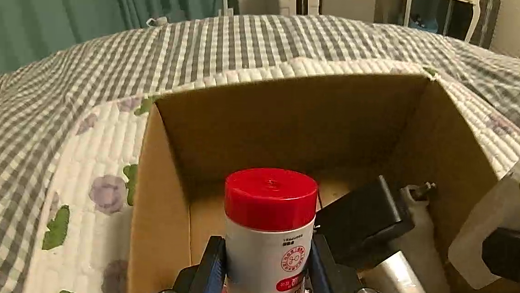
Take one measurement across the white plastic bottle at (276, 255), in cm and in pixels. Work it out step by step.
True size ≈ 3.1 cm
Edge pixels: (226, 253), (307, 257)
Size in pixels = √((307 − 226)² + (257 − 253)²) = 81 px
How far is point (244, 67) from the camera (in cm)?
37.5
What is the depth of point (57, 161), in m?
0.254
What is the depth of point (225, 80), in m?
0.350
